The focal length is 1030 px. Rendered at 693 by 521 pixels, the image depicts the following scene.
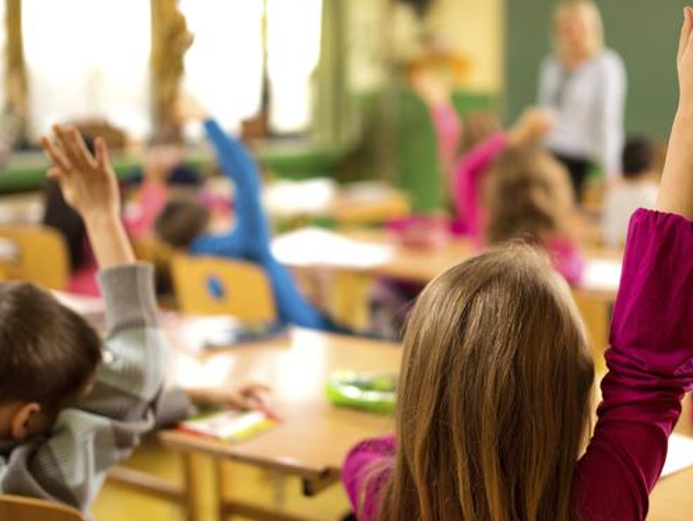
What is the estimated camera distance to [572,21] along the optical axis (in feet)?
16.7

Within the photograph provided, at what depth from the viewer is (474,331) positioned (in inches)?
41.9

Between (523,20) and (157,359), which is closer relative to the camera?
(157,359)

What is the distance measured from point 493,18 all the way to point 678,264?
6479 mm

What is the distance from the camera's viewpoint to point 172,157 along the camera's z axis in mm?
5153

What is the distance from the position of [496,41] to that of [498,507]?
257 inches

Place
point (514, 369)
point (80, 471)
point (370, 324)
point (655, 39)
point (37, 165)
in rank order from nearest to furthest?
1. point (514, 369)
2. point (80, 471)
3. point (370, 324)
4. point (37, 165)
5. point (655, 39)

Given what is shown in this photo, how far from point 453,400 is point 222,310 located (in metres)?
1.76

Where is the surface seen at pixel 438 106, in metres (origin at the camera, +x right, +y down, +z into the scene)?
(0.47, -0.79, 5.30)

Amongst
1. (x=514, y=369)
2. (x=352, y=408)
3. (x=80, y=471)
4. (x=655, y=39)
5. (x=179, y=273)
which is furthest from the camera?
(x=655, y=39)

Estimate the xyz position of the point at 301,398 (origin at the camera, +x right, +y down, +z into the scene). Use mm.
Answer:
(-81, 247, 1848)

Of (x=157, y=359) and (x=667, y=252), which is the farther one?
(x=157, y=359)

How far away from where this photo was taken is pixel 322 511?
2932mm

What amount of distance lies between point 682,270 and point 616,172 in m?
4.30

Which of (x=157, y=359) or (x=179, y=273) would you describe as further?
(x=179, y=273)

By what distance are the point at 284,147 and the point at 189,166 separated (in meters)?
1.38

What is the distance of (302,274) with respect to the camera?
4317mm

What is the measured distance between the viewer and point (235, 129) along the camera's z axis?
6.43m

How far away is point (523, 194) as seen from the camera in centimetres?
269

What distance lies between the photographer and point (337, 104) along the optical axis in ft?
23.0

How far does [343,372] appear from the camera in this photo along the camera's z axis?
1.99m

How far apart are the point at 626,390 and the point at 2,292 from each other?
836mm

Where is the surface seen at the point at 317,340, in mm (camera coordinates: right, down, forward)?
(-64, 177, 2294)
